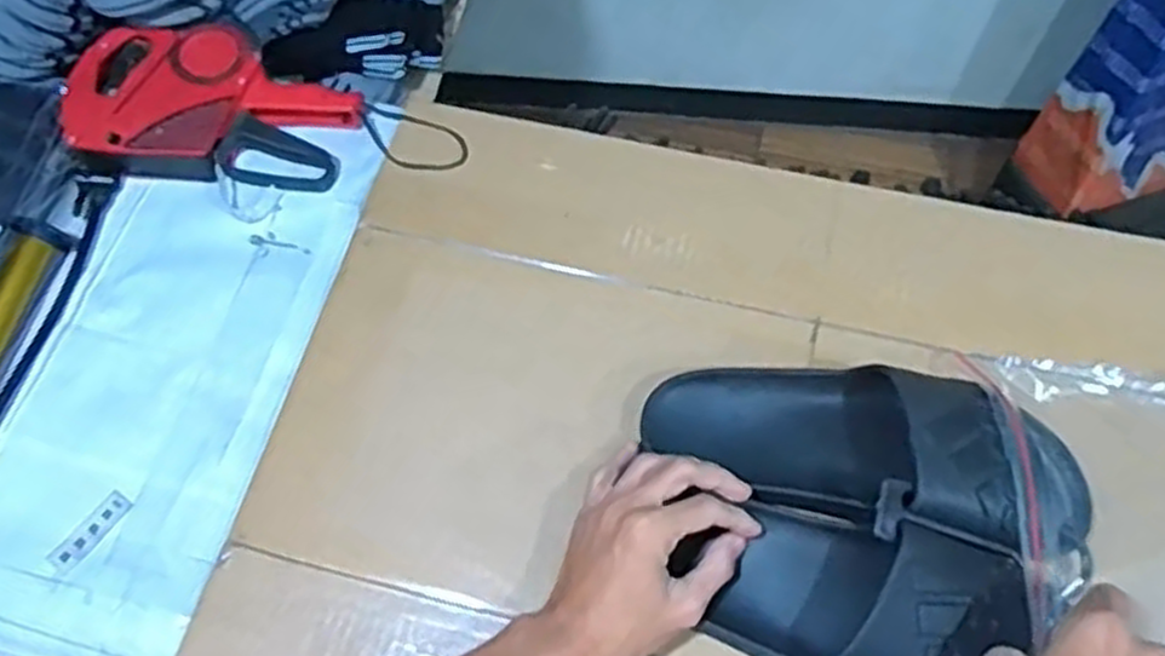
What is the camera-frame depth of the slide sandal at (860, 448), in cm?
59.1
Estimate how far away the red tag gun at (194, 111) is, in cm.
75.6
